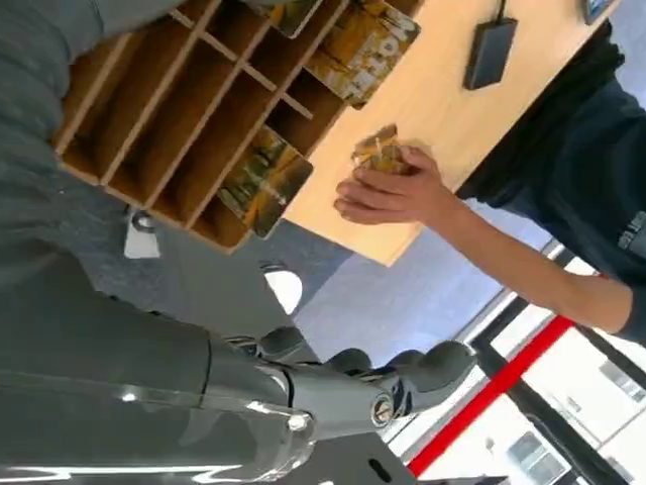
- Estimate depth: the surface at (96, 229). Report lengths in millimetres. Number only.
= 1133
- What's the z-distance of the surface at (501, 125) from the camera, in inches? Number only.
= 23.8
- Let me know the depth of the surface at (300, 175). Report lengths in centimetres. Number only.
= 25.5
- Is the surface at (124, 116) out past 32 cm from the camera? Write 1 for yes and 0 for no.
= 0
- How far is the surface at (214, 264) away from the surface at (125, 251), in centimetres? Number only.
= 27.6
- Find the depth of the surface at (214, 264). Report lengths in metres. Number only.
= 1.093
